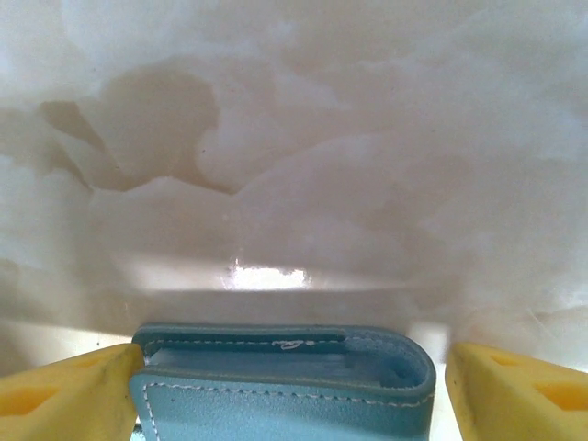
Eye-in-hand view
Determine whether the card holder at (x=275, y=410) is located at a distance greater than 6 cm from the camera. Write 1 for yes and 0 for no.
1
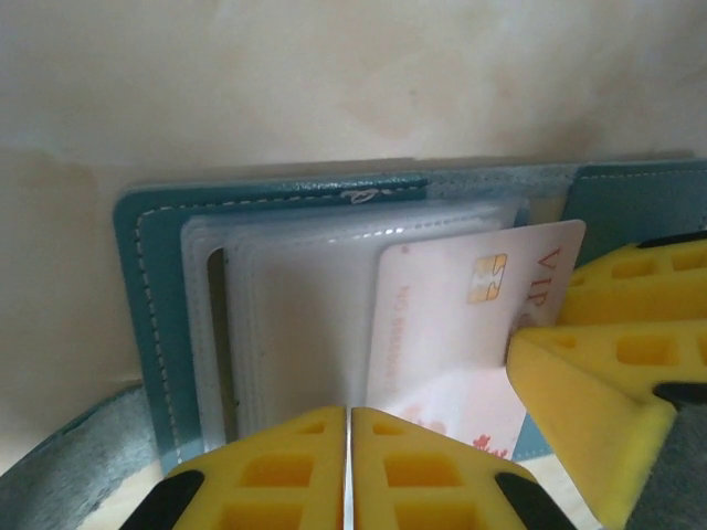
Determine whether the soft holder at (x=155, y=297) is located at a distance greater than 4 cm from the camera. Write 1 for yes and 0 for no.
1
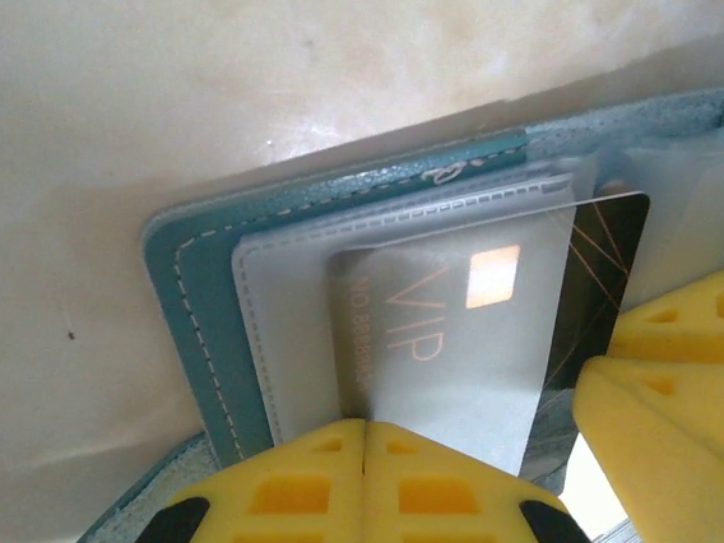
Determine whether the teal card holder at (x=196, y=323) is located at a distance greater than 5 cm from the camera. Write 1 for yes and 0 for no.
1
